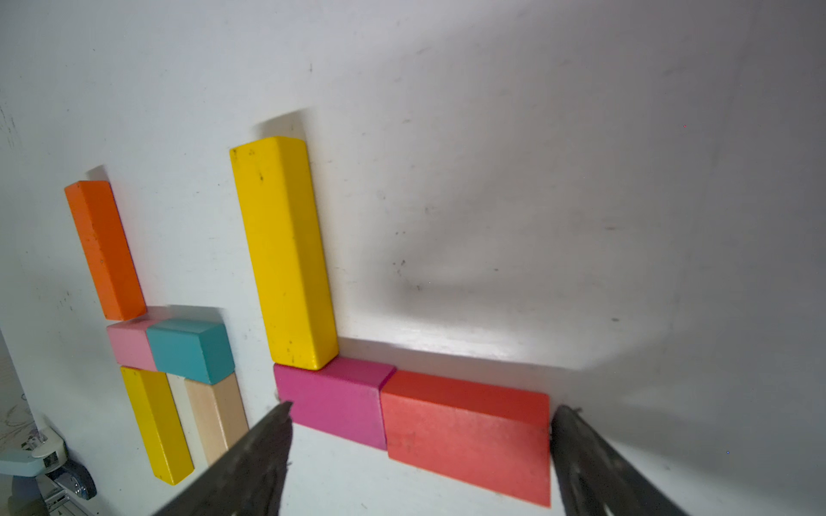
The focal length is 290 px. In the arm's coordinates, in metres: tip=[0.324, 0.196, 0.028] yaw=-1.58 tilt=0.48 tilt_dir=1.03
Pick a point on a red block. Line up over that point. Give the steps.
Red block: pixel (469, 431)
Going straight down, the gripper lands at: (439, 400)
Gap right in the image: about 0.011 m
Gap up in the image: about -0.008 m
Image right, in the arm's axes = (cos(yaw), sin(yaw)) = (cos(-1.58), sin(-1.58)) = (-0.009, -1.000)
Image up, in the arm's axes = (-sin(yaw), cos(yaw)) = (1.000, -0.009)
Move = gap right * image right + gap up * image up = 0.011 * (-0.009, -1.000) + (-0.008) * (1.000, -0.009) = (-0.008, -0.011) m
New position = tip + move = (0.324, 0.196) + (-0.008, -0.011) = (0.316, 0.185) m
Distance to move = sqrt((-0.008)^2 + (-0.011)^2) = 0.014 m
Lined up before the move (within 0.02 m)? 0.014 < 0.02, so yes
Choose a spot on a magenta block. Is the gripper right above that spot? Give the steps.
Magenta block: pixel (334, 394)
Going straight down, the gripper lands at: (439, 400)
Gap right in the image: about -0.047 m
Gap up in the image: about -0.011 m, ignoring height (the point only appears above the landing spot because of the viewpoint)
Image right, in the arm's axes = (cos(yaw), sin(yaw)) = (cos(-1.58), sin(-1.58)) = (-0.009, -1.000)
Image up, in the arm's axes = (-sin(yaw), cos(yaw)) = (1.000, -0.009)
Move = gap right * image right + gap up * image up = -0.047 * (-0.009, -1.000) + (-0.011) * (1.000, -0.009) = (-0.011, 0.047) m
New position = tip + move = (0.324, 0.196) + (-0.011, 0.047) = (0.313, 0.243) m
Distance to move = sqrt((-0.011)^2 + 0.047^2) = 0.048 m
Lined up (within 0.02 m)? 0.048 >= 0.02, so no
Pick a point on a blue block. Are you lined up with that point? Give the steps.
Blue block: pixel (190, 345)
Going straight down, the gripper lands at: (439, 400)
Gap right in the image: about -0.146 m
Gap up in the image: about -0.012 m, ignoring height (the point only appears above the landing spot because of the viewpoint)
Image right, in the arm's axes = (cos(yaw), sin(yaw)) = (cos(-1.58), sin(-1.58)) = (-0.009, -1.000)
Image up, in the arm's axes = (-sin(yaw), cos(yaw)) = (1.000, -0.009)
Move = gap right * image right + gap up * image up = -0.146 * (-0.009, -1.000) + (-0.012) * (1.000, -0.009) = (-0.011, 0.146) m
New position = tip + move = (0.324, 0.196) + (-0.011, 0.146) = (0.313, 0.342) m
Distance to move = sqrt((-0.011)^2 + 0.146^2) = 0.146 m
Lined up (within 0.02 m)? 0.146 >= 0.02, so no
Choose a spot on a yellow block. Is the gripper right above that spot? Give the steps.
Yellow block: pixel (271, 165)
Going straight down, the gripper lands at: (439, 400)
Gap right in the image: about -0.067 m
Gap up in the image: about 0.076 m
Image right, in the arm's axes = (cos(yaw), sin(yaw)) = (cos(-1.58), sin(-1.58)) = (-0.009, -1.000)
Image up, in the arm's axes = (-sin(yaw), cos(yaw)) = (1.000, -0.009)
Move = gap right * image right + gap up * image up = -0.067 * (-0.009, -1.000) + 0.076 * (1.000, -0.009) = (0.077, 0.066) m
New position = tip + move = (0.324, 0.196) + (0.077, 0.066) = (0.401, 0.262) m
Distance to move = sqrt(0.077^2 + 0.066^2) = 0.101 m
Lined up (within 0.02 m)? 0.101 >= 0.02, so no
